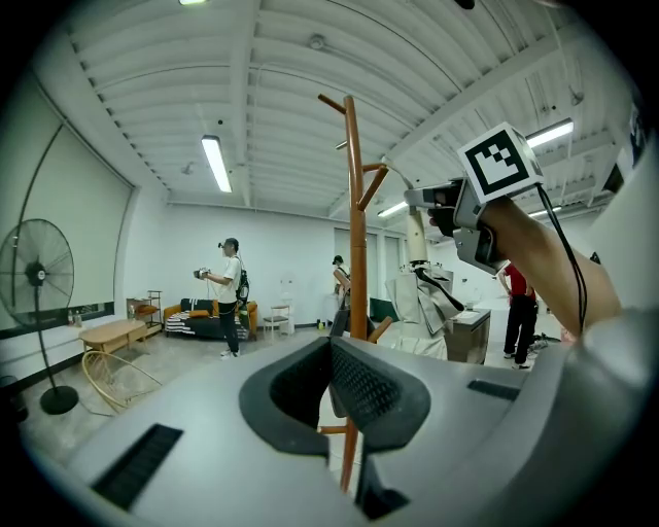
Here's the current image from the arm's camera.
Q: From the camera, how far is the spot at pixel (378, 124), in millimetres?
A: 2063 millimetres
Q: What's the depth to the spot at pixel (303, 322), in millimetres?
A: 5017 millimetres
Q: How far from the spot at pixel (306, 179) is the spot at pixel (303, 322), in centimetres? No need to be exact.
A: 440 centimetres
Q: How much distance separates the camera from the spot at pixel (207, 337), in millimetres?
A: 3495 millimetres
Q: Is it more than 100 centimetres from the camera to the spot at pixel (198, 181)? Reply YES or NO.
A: YES
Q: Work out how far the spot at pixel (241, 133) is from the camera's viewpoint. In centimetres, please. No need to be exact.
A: 191 centimetres
